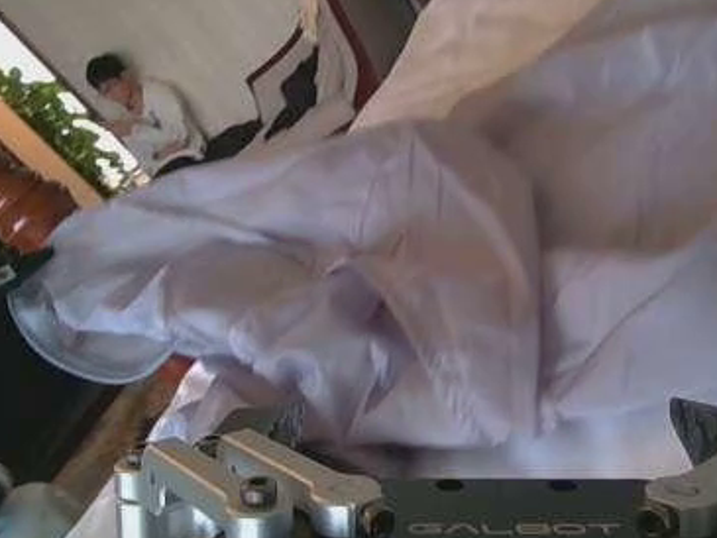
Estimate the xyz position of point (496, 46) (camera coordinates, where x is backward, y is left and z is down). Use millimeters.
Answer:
(-915, -168, -273)

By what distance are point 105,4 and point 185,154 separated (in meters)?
0.905

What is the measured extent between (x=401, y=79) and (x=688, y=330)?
3.149ft

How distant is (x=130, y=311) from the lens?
511 mm

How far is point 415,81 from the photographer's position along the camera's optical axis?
1.088 m

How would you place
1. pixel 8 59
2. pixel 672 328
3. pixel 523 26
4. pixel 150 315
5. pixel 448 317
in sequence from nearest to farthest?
pixel 672 328 → pixel 448 317 → pixel 150 315 → pixel 523 26 → pixel 8 59

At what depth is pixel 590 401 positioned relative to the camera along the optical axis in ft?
0.979

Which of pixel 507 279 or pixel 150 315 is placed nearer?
pixel 507 279

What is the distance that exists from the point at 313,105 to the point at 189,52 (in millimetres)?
1127

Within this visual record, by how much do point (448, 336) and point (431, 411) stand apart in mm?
34

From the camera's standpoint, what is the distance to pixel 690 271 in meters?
0.273

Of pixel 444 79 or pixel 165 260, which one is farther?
pixel 444 79

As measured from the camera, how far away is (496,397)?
321 millimetres

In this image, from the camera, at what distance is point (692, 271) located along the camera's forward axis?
27.2cm

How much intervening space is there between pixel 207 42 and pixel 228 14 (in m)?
0.218

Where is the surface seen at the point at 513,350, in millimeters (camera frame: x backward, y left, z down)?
(-321, -66, 34)

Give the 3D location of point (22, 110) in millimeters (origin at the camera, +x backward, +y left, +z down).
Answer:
(-5577, 2310, -1107)

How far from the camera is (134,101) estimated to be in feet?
14.220

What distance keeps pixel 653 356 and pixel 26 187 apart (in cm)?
79.9

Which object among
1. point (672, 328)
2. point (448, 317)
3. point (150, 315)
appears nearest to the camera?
point (672, 328)

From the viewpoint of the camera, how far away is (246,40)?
4.110m

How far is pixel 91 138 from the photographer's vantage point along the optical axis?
5.967 metres

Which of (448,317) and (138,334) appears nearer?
(448,317)
